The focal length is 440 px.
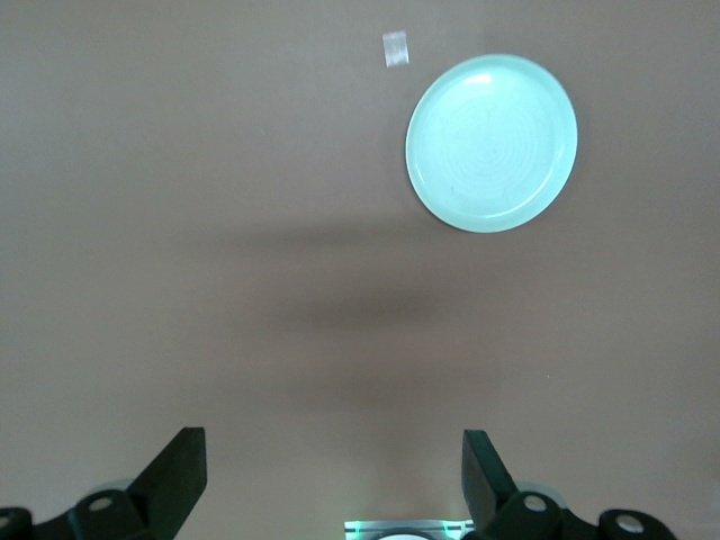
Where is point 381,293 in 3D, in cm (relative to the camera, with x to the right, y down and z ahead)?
(2.2, 2.3, 53.6)

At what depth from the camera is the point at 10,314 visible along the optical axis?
1.808ft

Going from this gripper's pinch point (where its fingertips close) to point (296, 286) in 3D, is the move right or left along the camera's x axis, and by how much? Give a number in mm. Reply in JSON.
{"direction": "left", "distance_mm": 72}

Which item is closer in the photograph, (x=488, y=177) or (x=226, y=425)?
(x=488, y=177)

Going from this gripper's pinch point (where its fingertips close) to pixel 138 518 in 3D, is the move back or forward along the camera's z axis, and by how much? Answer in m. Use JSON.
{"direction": "back", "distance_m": 0.063}

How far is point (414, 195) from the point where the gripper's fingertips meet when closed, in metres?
0.38

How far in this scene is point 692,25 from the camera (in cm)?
44.3

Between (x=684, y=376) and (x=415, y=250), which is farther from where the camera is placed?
(x=684, y=376)

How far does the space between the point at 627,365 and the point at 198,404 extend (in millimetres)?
568

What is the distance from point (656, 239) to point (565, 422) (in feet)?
0.87

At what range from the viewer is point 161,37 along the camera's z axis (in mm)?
453

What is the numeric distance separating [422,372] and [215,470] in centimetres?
33.0

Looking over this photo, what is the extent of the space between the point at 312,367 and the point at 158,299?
0.693 feet

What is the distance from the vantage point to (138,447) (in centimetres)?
61.0

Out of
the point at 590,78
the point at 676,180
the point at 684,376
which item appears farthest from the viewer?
the point at 684,376

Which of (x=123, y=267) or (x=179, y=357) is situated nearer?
(x=123, y=267)

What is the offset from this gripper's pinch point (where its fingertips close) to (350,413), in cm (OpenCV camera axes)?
(-0.8, 12.5, 42.5)

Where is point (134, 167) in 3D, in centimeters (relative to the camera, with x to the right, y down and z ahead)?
(-26.2, -12.3, 49.4)

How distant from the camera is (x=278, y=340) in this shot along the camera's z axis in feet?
1.83

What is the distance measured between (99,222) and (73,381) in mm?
229

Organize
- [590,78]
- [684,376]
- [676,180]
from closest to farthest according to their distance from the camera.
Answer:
[590,78], [676,180], [684,376]

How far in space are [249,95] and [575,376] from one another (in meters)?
0.53

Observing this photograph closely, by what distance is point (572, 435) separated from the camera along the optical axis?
0.59m

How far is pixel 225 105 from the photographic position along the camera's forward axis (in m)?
0.47

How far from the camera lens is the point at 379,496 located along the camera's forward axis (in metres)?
0.63

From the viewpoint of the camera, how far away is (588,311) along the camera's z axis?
1.768ft

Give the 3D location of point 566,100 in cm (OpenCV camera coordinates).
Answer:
(21.5, -18.4, 45.9)
